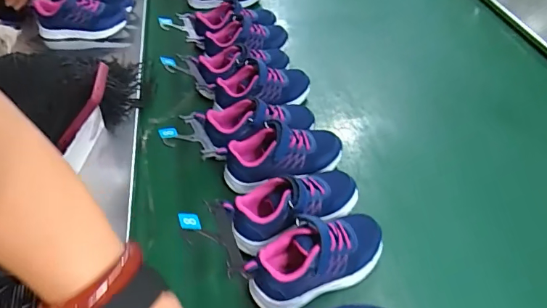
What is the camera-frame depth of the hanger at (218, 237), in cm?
44.8
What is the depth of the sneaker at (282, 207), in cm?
53.4
